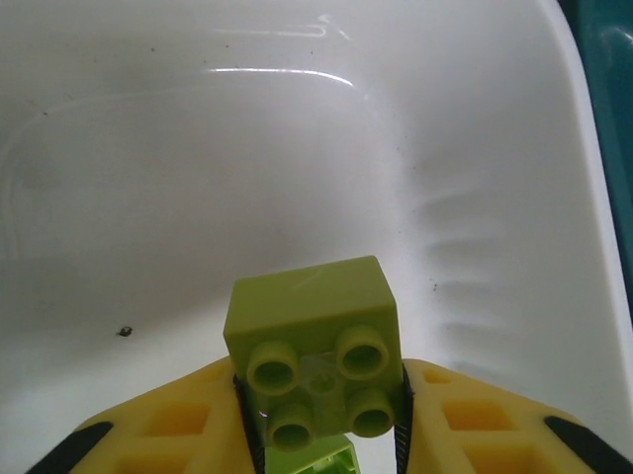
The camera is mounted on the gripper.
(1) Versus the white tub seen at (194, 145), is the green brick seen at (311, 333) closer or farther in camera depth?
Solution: closer
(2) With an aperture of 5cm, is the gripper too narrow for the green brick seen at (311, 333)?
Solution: no
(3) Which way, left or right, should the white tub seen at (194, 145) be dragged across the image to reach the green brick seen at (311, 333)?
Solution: right
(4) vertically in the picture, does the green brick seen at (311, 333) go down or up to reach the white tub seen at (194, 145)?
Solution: up
